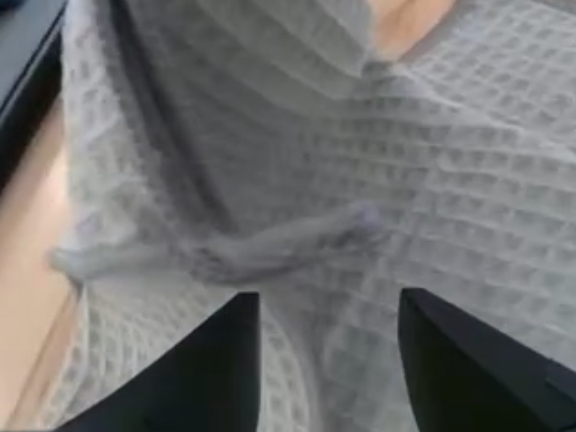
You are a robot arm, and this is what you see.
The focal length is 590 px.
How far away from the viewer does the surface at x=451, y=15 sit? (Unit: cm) Approximately 21.7 cm
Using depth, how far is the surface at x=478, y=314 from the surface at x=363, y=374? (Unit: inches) Approximately 1.3 in
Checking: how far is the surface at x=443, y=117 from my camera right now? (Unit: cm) Approximately 18.8 cm
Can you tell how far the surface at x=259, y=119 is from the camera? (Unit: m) Approximately 0.171 m
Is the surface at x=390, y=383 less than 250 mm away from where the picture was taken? Yes
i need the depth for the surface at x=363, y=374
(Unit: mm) Approximately 160 mm
